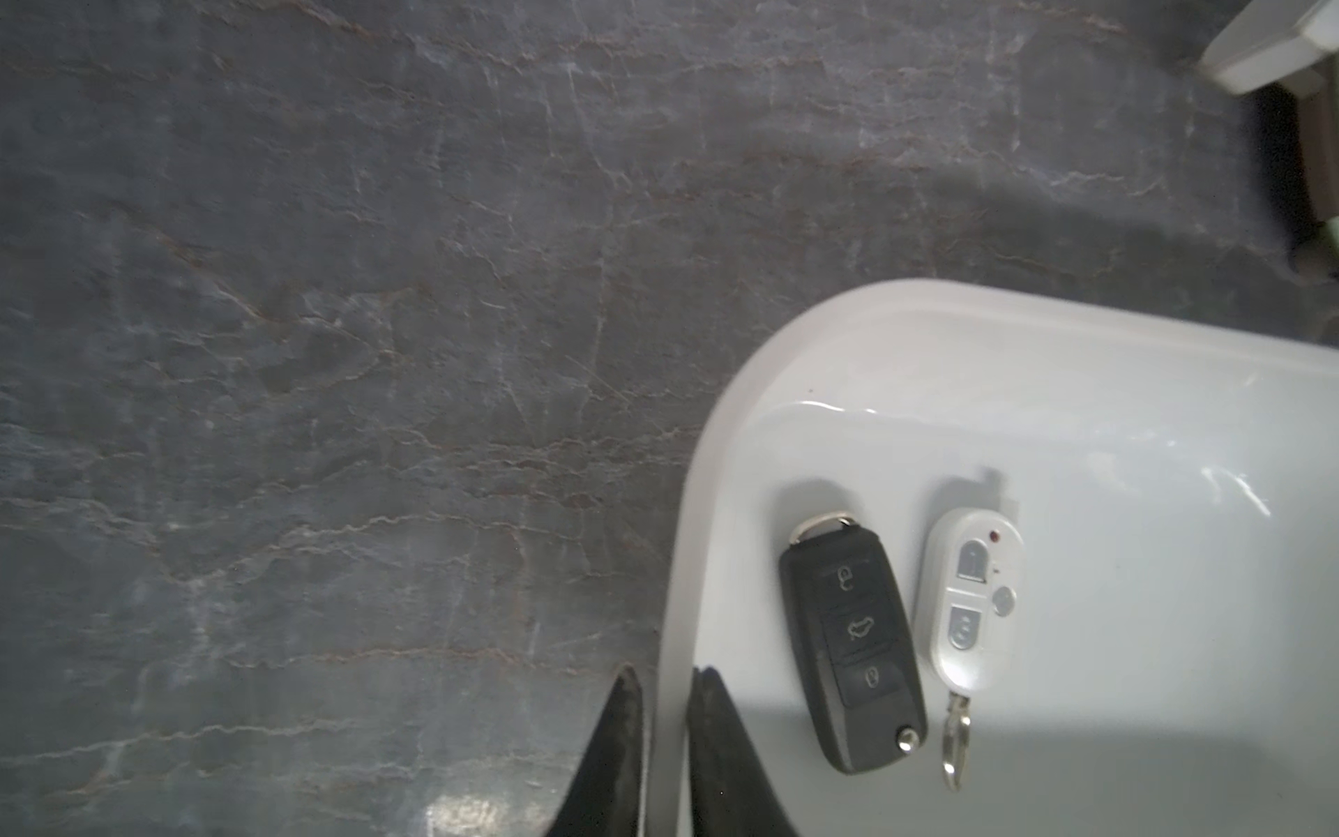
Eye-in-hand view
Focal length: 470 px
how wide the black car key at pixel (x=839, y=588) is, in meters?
Probably around 0.034 m.
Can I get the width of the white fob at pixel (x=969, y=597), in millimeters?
About 30 mm across.
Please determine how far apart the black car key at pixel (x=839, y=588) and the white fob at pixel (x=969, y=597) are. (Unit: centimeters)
Estimated: 4.6 cm.
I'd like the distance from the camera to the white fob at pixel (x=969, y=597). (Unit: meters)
0.146 m from the camera.
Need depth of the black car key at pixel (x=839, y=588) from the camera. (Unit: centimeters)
Depth: 13.7 cm.
